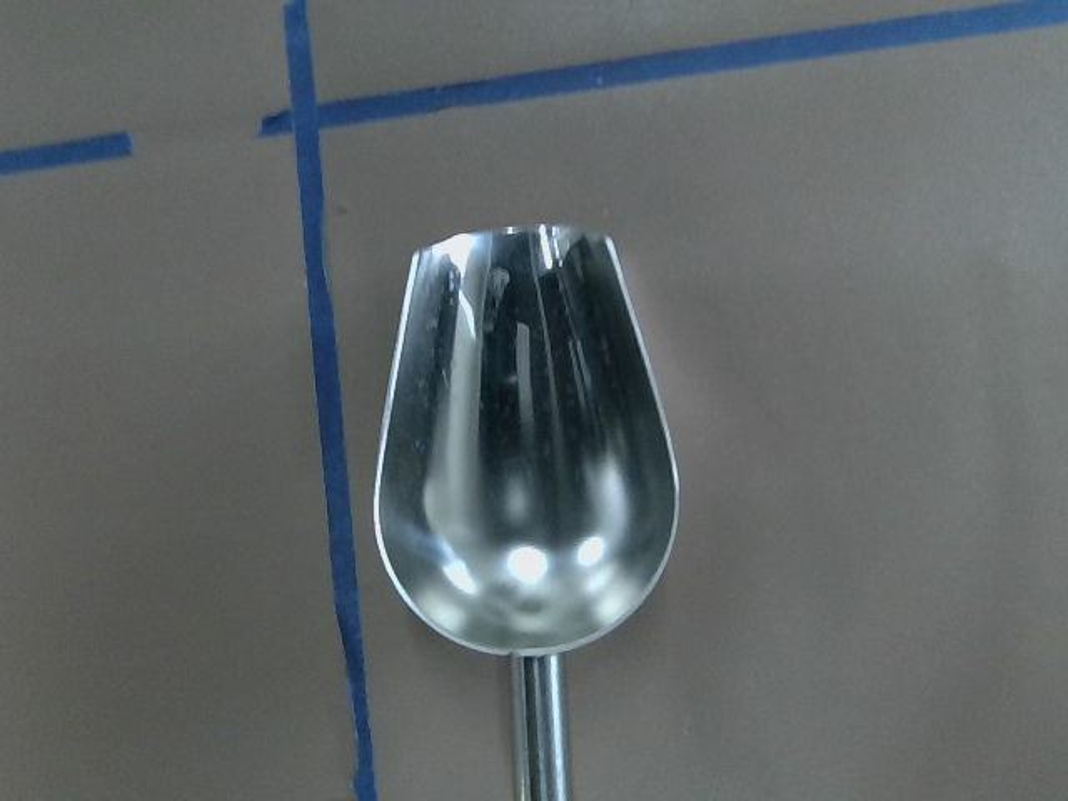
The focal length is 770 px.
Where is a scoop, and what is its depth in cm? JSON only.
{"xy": [528, 483], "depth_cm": 26.6}
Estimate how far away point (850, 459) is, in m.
0.277
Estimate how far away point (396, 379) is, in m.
0.279
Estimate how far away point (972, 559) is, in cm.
27.3
